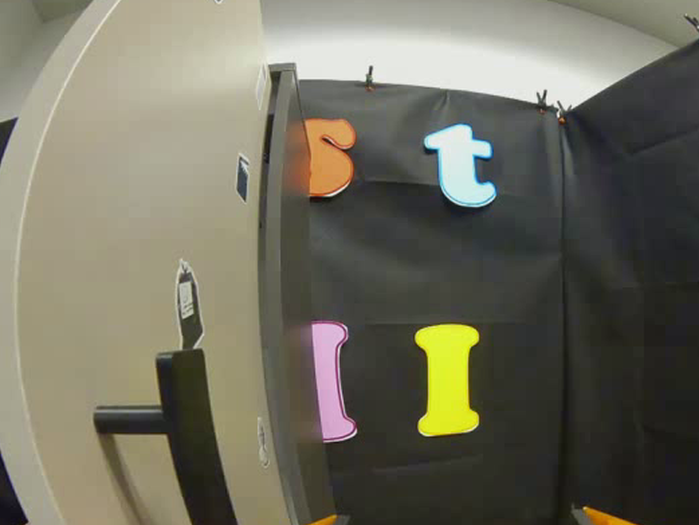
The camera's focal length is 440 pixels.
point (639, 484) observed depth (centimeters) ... 57.6
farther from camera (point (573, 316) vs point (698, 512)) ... point (573, 316)
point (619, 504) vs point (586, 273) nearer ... point (619, 504)
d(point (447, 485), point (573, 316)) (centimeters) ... 54.1
